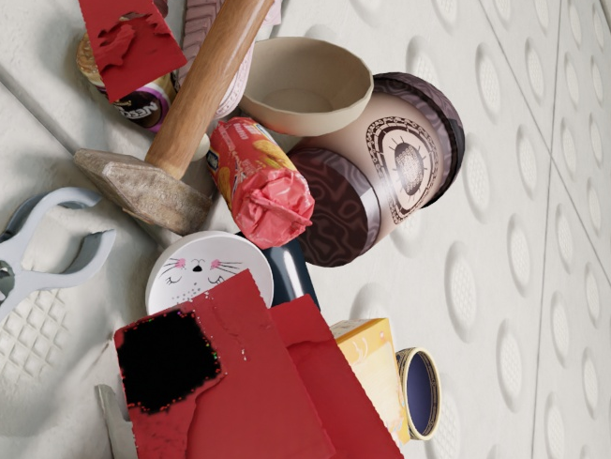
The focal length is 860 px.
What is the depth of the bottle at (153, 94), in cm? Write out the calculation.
Edges: (75, 55), (209, 140)
True span ≈ 14.0 cm
Span in the image = √((209 - 75)² + (140 - 55)²) = 159 px
Depth = focal length · true span / span in the image = 860 · 14.0 / 159 = 75.7 cm
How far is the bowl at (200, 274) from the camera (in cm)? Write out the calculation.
Edges: (146, 283), (272, 274)
True span ≈ 11.2 cm
Span in the image = √((272 - 146)² + (283 - 274)²) = 126 px
Depth = focal length · true span / span in the image = 860 · 11.2 / 126 = 76.4 cm
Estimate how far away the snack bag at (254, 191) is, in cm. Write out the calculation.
Edges: (227, 120), (291, 241)
True span ≈ 12.9 cm
Span in the image = √((291 - 227)² + (241 - 120)²) = 137 px
Depth = focal length · true span / span in the image = 860 · 12.9 / 137 = 81.0 cm
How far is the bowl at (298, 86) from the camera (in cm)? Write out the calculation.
Edges: (245, 87), (373, 86)
True span ≈ 13.6 cm
Span in the image = √((373 - 245)² + (87 - 86)²) = 128 px
Depth = focal length · true span / span in the image = 860 · 13.6 / 128 = 91.4 cm
